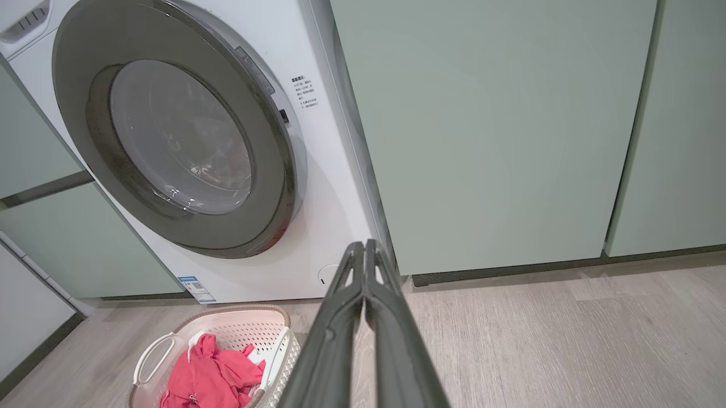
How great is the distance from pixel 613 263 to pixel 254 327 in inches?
32.86

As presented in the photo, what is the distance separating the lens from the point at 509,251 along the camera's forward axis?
1.909 ft

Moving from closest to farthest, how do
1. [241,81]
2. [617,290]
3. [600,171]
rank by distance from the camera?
1. [241,81]
2. [600,171]
3. [617,290]

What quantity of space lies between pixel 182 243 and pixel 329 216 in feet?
1.177

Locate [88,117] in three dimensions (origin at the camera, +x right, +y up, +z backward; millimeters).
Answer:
(-524, 166, -505)

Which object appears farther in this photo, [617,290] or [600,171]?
[617,290]

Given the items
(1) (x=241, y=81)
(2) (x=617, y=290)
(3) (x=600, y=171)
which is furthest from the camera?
(2) (x=617, y=290)

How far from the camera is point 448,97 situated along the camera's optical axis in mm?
431

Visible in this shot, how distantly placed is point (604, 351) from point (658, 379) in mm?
79

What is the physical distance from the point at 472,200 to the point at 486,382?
1.097ft

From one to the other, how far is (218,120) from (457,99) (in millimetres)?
425

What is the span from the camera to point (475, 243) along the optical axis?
0.579 meters

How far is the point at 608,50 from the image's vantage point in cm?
37.5

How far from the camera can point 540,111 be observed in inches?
16.83

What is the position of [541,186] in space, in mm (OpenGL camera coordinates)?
(320, 32, -494)

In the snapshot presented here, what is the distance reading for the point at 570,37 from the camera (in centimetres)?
37.2

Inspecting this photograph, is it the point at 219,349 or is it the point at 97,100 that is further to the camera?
the point at 219,349

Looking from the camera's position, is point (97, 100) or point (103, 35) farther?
point (97, 100)

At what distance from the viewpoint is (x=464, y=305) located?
2.125 feet

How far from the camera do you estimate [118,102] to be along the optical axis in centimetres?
51.2

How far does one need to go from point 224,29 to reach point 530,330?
769 millimetres

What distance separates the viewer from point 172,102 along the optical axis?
507 mm

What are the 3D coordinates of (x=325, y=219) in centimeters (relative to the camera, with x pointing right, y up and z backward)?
(-7.9, -3.4, -58.7)
